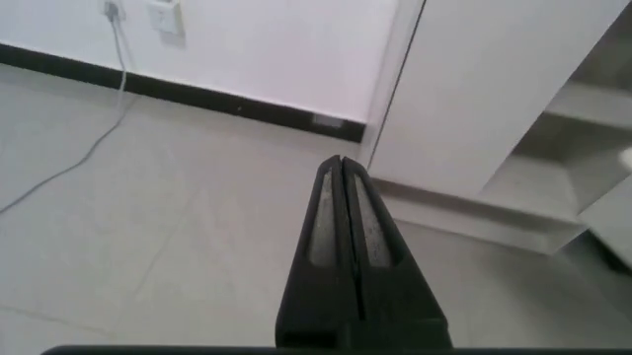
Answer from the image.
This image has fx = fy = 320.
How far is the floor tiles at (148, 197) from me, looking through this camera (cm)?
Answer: 64.9 cm
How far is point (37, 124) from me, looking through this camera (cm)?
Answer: 73.9 cm
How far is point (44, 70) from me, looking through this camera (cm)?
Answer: 83.9 cm
